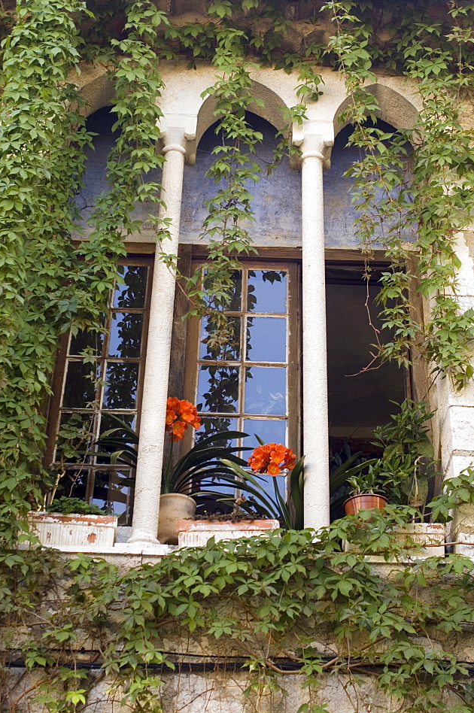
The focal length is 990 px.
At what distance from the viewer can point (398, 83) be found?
602 centimetres

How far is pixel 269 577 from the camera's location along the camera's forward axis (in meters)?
4.32

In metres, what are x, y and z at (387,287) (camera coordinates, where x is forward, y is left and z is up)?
(5.51, -0.84, 0.38)

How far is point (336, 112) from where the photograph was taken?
19.4 feet

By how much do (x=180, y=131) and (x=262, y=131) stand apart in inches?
31.8

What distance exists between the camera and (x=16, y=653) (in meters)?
4.29

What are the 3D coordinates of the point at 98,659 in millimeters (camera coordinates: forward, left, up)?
(4294, 604, -1318)

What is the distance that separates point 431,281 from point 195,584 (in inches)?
82.9

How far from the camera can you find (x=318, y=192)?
5.63 metres

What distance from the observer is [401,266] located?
560 cm

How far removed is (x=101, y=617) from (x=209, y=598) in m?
0.49

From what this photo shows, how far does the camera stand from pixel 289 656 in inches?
170

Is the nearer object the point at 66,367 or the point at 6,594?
the point at 6,594

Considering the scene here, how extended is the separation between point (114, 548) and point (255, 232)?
2.39 m

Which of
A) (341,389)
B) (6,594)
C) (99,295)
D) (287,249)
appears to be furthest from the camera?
(341,389)

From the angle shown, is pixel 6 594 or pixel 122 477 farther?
pixel 122 477

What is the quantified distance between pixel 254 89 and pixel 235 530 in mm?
2800

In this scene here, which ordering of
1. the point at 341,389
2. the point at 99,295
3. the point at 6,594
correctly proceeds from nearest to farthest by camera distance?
the point at 6,594
the point at 99,295
the point at 341,389

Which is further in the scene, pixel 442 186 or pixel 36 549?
pixel 442 186

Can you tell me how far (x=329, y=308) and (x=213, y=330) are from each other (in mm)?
2867

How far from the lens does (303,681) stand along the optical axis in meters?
4.27

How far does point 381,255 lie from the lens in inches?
240

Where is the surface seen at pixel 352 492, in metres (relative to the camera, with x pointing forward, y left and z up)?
(5.04, -0.59, -0.69)
